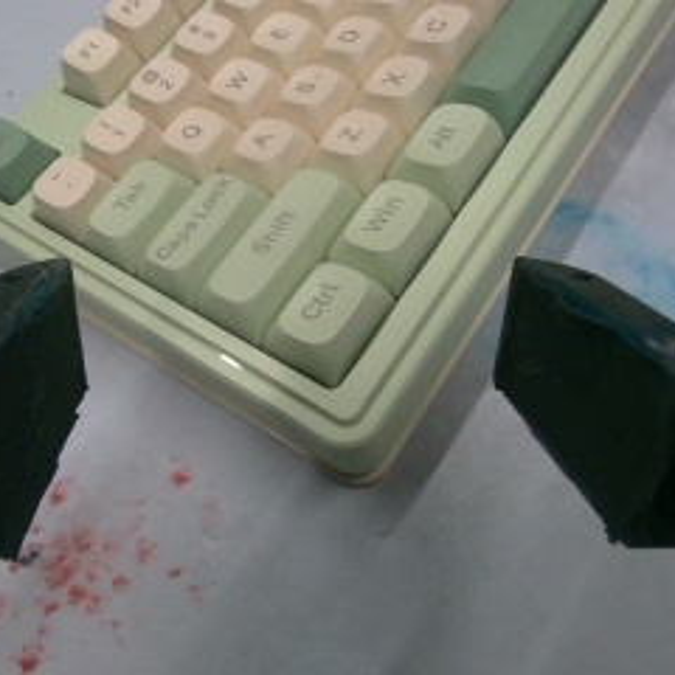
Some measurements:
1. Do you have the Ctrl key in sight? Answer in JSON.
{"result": true}
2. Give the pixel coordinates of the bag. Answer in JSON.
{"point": null}
